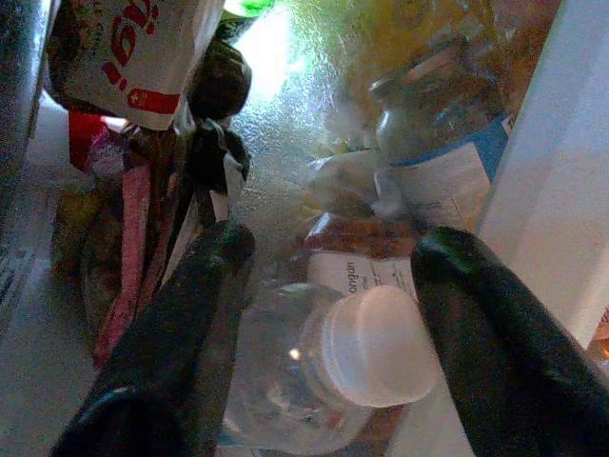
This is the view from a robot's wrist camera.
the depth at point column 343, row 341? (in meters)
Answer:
About 0.094 meters.
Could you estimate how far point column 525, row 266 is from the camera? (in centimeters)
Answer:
It's roughly 10.4 centimeters from the lens.
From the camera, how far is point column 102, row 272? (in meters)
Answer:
Estimated at 0.317 meters.
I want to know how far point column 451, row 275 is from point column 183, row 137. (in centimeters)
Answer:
Estimated: 26.1 centimeters.
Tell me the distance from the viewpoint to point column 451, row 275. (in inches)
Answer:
It's 3.1 inches away.
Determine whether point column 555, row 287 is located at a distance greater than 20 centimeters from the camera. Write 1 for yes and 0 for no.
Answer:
0
